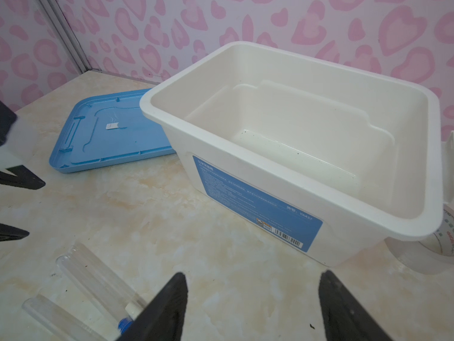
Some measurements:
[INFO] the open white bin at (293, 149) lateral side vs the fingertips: right
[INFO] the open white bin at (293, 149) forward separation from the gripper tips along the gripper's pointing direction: 13.4 in
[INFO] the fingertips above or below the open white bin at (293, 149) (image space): below
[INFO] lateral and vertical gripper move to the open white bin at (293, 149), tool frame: 3.7 in right, 3.0 in down
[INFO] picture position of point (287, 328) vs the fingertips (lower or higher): lower
